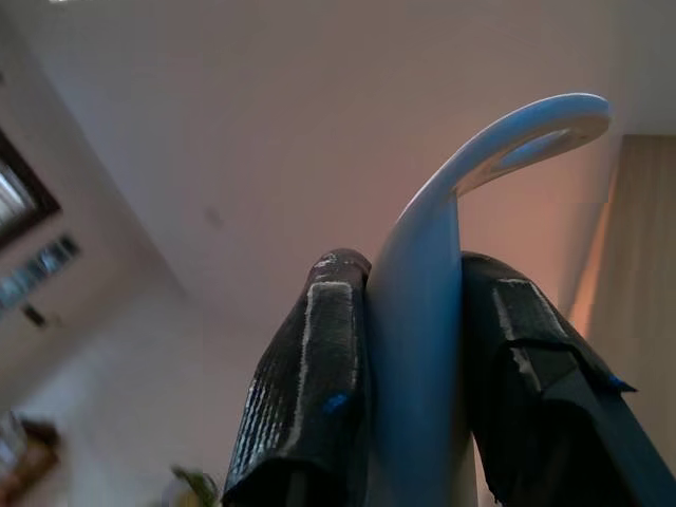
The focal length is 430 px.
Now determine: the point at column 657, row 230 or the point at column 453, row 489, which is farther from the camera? point at column 657, row 230
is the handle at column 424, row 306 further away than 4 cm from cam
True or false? true
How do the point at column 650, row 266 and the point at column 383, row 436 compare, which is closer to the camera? point at column 383, row 436
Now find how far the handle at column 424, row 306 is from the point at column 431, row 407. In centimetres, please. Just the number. 1.7
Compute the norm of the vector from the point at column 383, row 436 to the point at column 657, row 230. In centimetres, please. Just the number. 99.0
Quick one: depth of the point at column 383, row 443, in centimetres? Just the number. 7.5
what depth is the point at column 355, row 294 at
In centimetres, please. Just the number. 7.0
